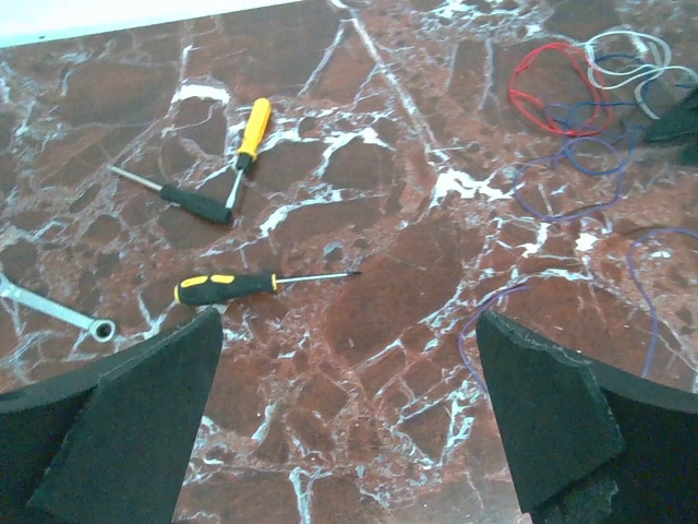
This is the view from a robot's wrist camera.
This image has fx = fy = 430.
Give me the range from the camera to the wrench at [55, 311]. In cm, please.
The depth is 37.0cm.
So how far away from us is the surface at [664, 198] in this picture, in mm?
Somewhere near 399mm.
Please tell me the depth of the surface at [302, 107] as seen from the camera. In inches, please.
Close to 17.8in.
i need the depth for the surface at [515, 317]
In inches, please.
Depth: 14.2in.
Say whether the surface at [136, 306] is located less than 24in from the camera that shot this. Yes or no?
Yes
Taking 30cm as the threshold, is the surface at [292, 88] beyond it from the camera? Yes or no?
Yes
